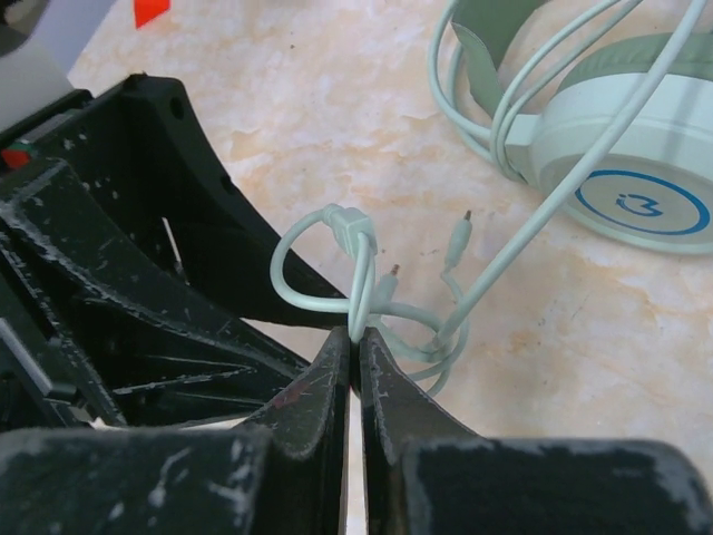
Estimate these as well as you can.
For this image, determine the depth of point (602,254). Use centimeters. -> ~24 centimeters
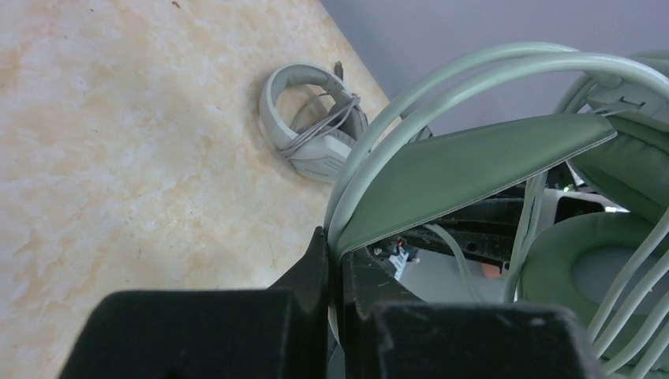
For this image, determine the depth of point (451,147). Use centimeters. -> ~12 centimeters
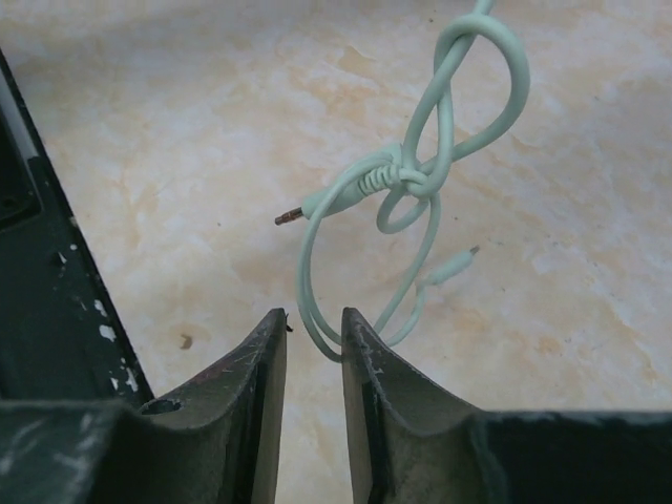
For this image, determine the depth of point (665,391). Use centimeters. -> ~26 centimeters
